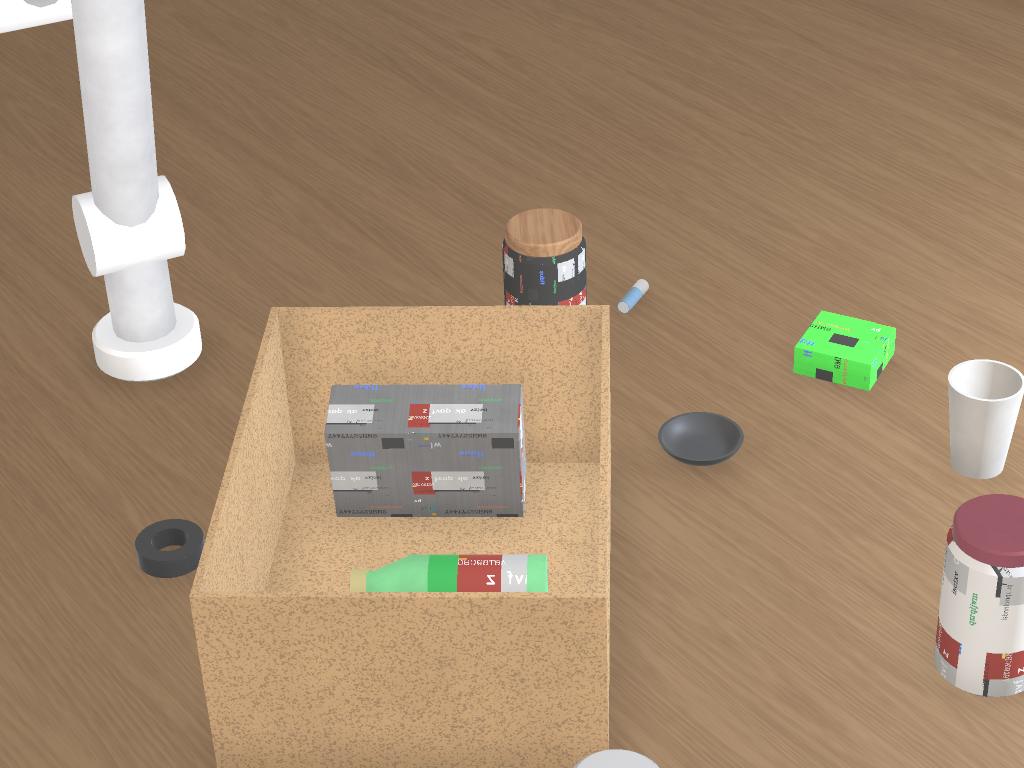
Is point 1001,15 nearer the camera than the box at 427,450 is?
no
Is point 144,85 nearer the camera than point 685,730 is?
no
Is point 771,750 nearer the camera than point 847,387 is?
yes
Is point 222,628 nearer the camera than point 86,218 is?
yes
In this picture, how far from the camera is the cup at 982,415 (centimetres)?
about 173 cm
